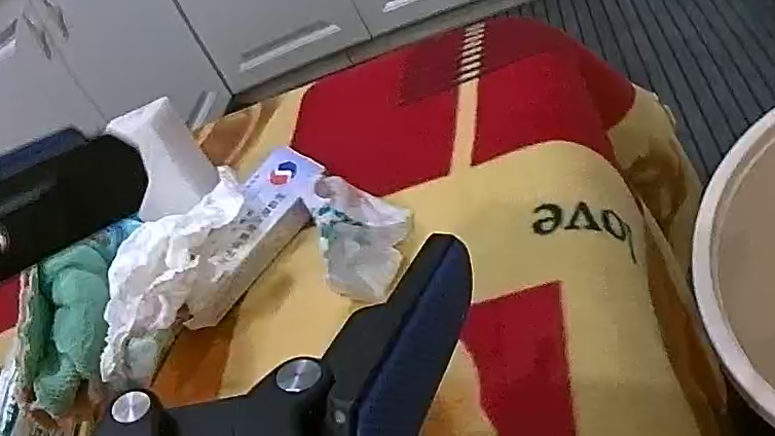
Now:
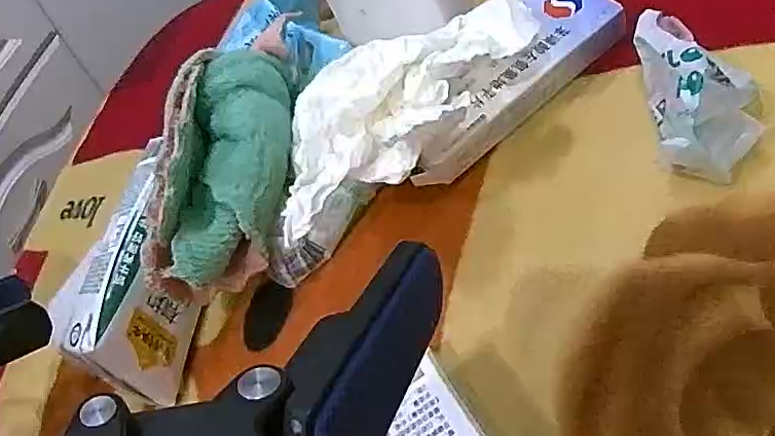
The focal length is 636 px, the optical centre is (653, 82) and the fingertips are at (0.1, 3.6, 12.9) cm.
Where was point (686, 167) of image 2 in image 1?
[348, 294]
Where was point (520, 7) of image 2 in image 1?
[234, 185]
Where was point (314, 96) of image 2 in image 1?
[116, 268]
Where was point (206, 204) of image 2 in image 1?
[54, 355]
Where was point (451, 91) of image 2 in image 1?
[197, 255]
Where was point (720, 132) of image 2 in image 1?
[368, 264]
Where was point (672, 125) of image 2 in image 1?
[333, 265]
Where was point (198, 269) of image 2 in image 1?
[53, 402]
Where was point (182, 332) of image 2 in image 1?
out of view
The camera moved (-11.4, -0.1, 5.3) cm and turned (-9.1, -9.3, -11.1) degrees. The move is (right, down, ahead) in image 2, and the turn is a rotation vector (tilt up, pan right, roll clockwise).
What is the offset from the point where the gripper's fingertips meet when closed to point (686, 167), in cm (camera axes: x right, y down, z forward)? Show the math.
Match in image 1: (348, 294)
Lens distortion: too large to triangulate
Estimated depth ~ 22.1 cm
Right of the camera = (x - centre x) * depth / focal length = (686 - 653) * 22.1 / 636 = 1.1 cm
Down from the camera = (y - centre y) * depth / focal length = (167 - 82) * 22.1 / 636 = 3.0 cm
Offset = (right, down, depth) - fingertips = (1.1, 3.0, 22.1) - (0.1, 3.6, 12.9) = (1.0, -0.6, 9.2) cm
Between the fingers? no
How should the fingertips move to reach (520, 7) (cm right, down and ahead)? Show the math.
Match in image 1: (234, 185)
Lens distortion: too large to triangulate
Estimated depth ~ 23.4 cm
Right of the camera = (x - centre x) * depth / focal length = (520 - 653) * 23.4 / 636 = -4.9 cm
Down from the camera = (y - centre y) * depth / focal length = (7 - 82) * 23.4 / 636 = -2.8 cm
Offset = (right, down, depth) - fingertips = (-4.9, -2.8, 23.4) - (0.1, 3.6, 12.9) = (-5.0, -6.4, 10.5) cm
Between the fingers? no
